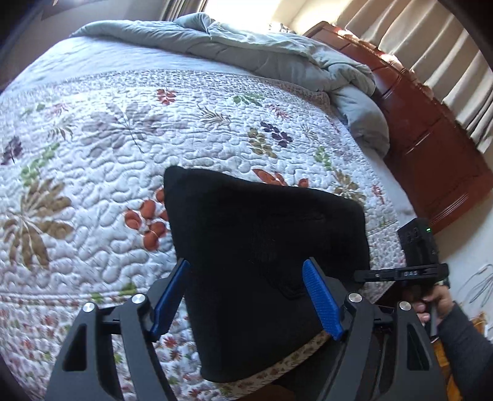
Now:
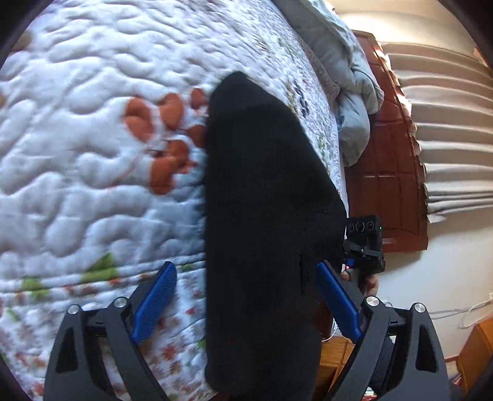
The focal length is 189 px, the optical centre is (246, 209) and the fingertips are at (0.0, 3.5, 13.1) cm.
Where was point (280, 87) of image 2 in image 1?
[238, 142]
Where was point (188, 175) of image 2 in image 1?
[166, 237]
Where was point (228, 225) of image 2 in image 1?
[195, 258]
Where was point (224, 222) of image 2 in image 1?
[193, 257]
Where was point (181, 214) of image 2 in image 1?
[167, 258]
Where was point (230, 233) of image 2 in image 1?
[197, 263]
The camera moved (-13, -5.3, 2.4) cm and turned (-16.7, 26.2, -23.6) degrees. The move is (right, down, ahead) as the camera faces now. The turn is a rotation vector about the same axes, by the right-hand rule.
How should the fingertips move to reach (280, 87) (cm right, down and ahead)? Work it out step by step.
Match in image 1: (238, 142)
Lens distortion: noticeable, but triangulation still works here
With the camera's turn undone = (238, 142) rotated by (16.7, -26.2, 23.6) degrees = (187, 42)
Shift in x = 187 - 280 = -93 px
Pixels from centre = 187 - 246 = -59 px
Depth = (focal length · move right - pixels from centre · move ahead) / shift = (189 · (-13) - (-59) · 2.4) / (-93) = (-2457 - (-141.6)) / (-93) = -2315.4 / (-93) = 24.9 cm
Right of the camera ≈ 5.3 cm
Down from the camera ≈ -19.2 cm
From the fingertips = (right, down, depth) - fingertips = (5.3, -19.2, 24.9) - (0.0, 3.5, 13.1) = (5.3, -22.7, 11.8) cm
Is that point where the fingertips would close? no
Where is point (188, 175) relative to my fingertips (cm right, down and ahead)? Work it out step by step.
Match in image 1: (166, 237)
Lens distortion: small
With the camera's turn undone = (166, 237) rotated by (16.7, -26.2, 23.6) degrees = (31, 108)
Shift in x = 31 - 188 = -157 px
Pixels from centre = 31 - 246 = -215 px
Depth = (focal length · move right - pixels from centre · move ahead) / shift = (189 · (-13) - (-215) · 2.4) / (-157) = (-2457 - (-516)) / (-157) = -1941 / (-157) = 12.4 cm
Right of the camera ≈ -4.0 cm
Down from the camera ≈ -2.3 cm
From the fingertips = (right, down, depth) - fingertips = (-4.0, -2.3, 12.4) - (0.0, 3.5, 13.1) = (-4.0, -5.8, -0.7) cm
Is that point where the fingertips would close? no
